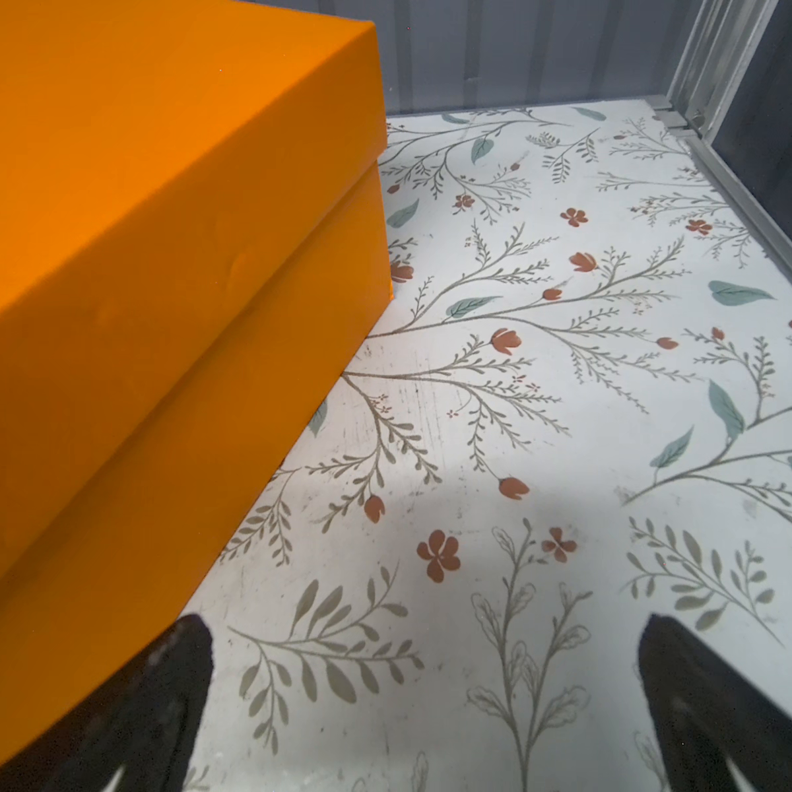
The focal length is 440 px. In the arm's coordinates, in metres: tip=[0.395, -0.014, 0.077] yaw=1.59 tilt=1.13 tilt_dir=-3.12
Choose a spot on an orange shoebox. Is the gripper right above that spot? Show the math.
Orange shoebox: at (100, 216)
Where the gripper would land: (435, 686)
Gap right in the image ≈ -0.073 m
Gap up in the image ≈ 0.065 m
Image right, in the arm's axes = (cos(yaw), sin(yaw)) = (cos(1.59), sin(1.59)) = (-0.019, 1.000)
Image up, in the arm's axes = (-sin(yaw), cos(yaw)) = (-1.000, -0.019)
Move = gap right * image right + gap up * image up = -0.073 * (-0.019, 1.000) + 0.065 * (-1.000, -0.019) = (-0.064, -0.074) m
Goal = tip + move = (0.395, -0.014) + (-0.064, -0.074) = (0.331, -0.088) m
Length of the move = sqrt((-0.064)^2 + (-0.074)^2) = 0.098 m
Lined up (within 0.02 m)? 0.098 >= 0.02, so no
